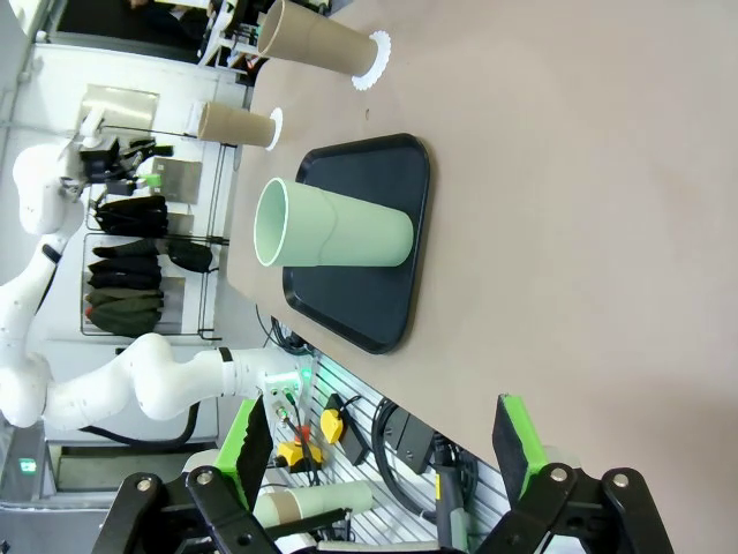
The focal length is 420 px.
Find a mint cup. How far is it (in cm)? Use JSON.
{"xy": [334, 238], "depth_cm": 40.0}
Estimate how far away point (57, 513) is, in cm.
249.1
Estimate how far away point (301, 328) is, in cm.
68.2
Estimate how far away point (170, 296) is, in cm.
400.1
